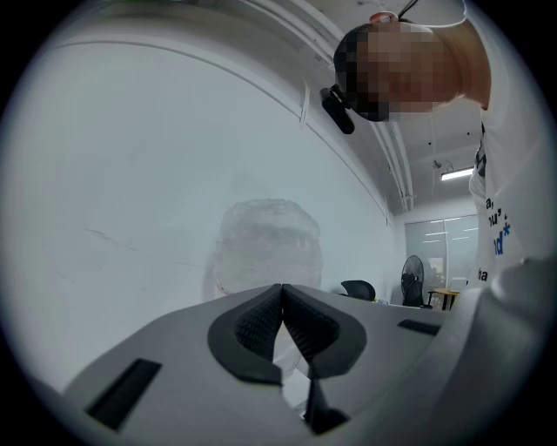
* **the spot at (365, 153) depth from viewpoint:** 66.2in
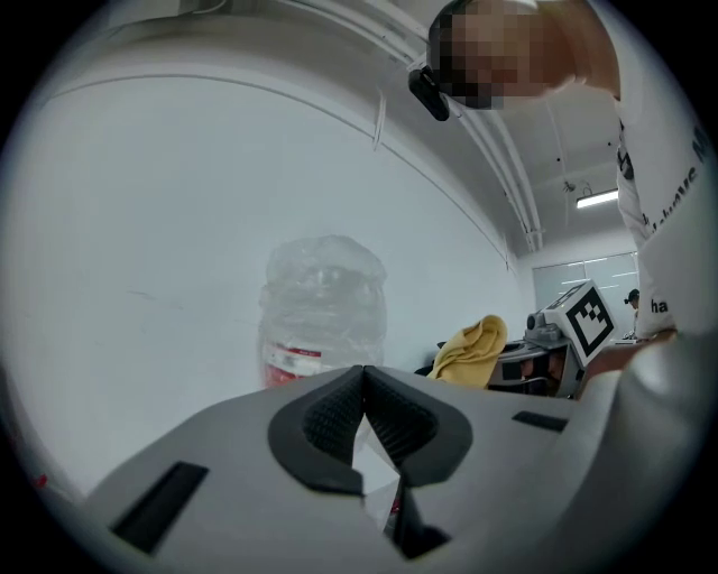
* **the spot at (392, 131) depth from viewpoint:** 32.6in
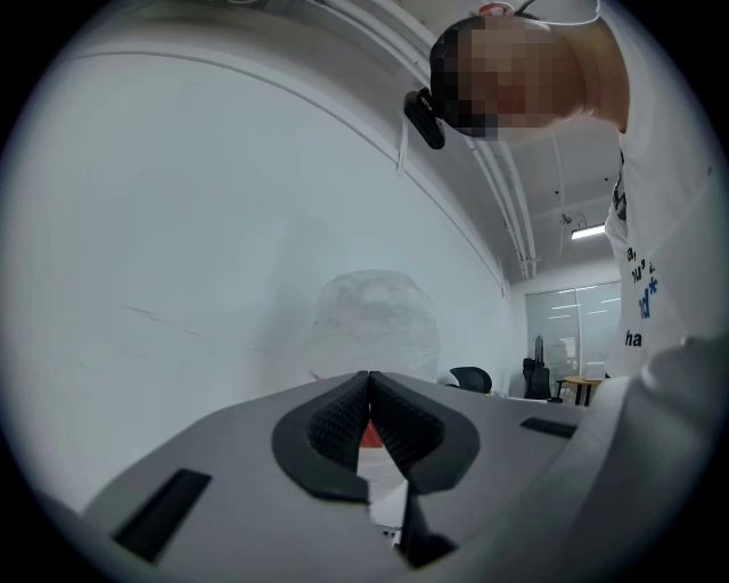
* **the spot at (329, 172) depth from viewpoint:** 20.0in
